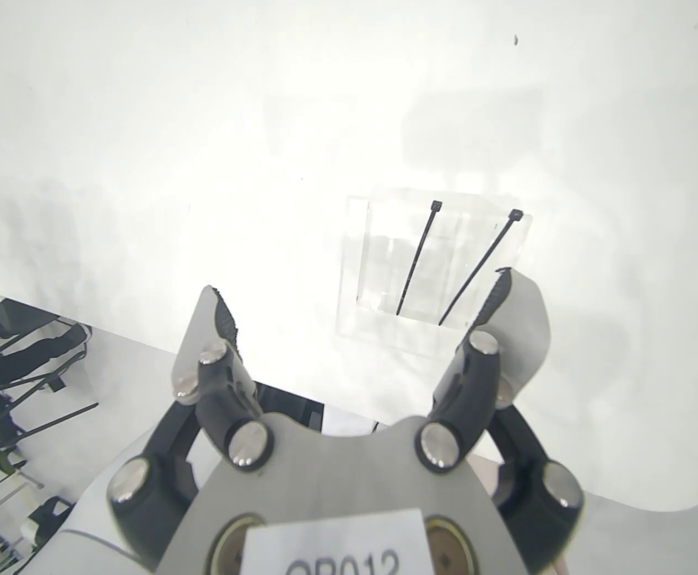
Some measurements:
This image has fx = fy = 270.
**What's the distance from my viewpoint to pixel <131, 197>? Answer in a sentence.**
Looking through the camera, pixel <131, 197> is about 240 millimetres away.

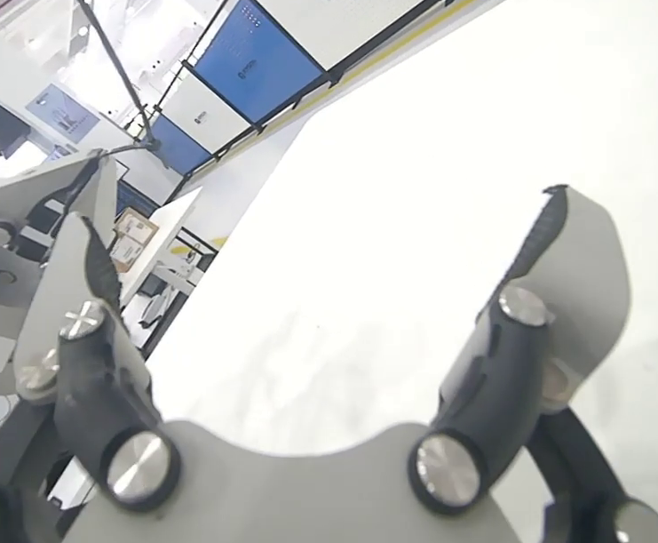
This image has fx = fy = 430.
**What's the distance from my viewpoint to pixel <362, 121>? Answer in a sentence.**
Looking through the camera, pixel <362, 121> is about 483 millimetres away.

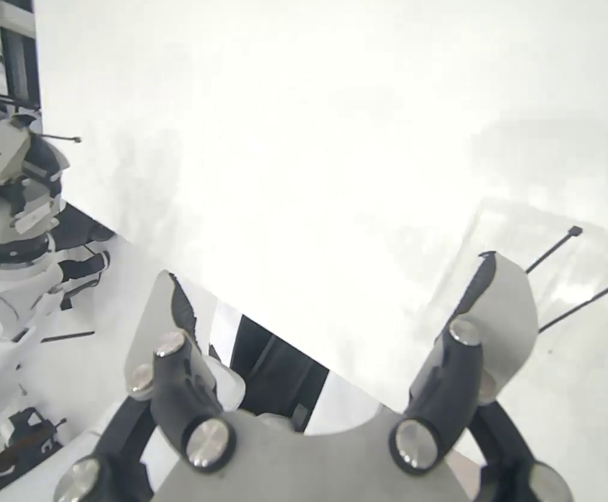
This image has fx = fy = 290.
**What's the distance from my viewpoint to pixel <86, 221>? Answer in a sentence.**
Looking through the camera, pixel <86, 221> is about 1588 millimetres away.

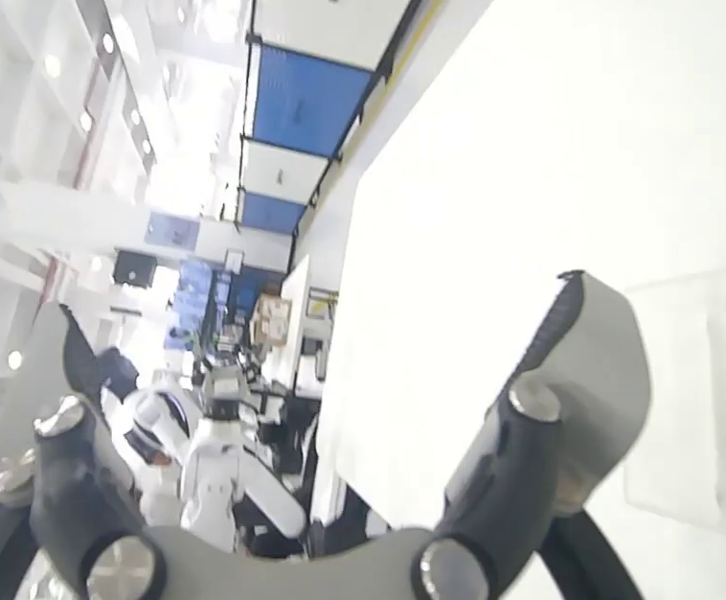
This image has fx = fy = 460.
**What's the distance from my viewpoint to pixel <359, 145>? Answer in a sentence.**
Looking through the camera, pixel <359, 145> is about 3695 millimetres away.

